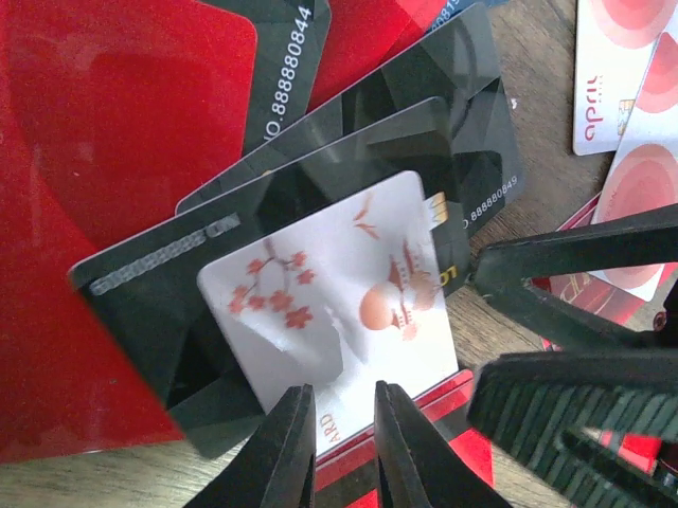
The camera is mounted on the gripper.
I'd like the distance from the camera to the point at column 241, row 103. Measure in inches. Around 3.0 inches.
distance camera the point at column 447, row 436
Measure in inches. 5.0 inches or so.
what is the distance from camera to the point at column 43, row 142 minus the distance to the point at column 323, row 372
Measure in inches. Depth difference is -1.4 inches.
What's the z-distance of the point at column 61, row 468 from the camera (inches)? The camera is 3.2 inches from the point at column 61, row 468.
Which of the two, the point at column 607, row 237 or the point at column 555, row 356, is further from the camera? The point at column 607, row 237 is farther.
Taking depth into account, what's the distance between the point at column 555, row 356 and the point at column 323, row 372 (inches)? Around 2.1 inches.
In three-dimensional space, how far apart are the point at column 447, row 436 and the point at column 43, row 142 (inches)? Close to 4.9 inches.
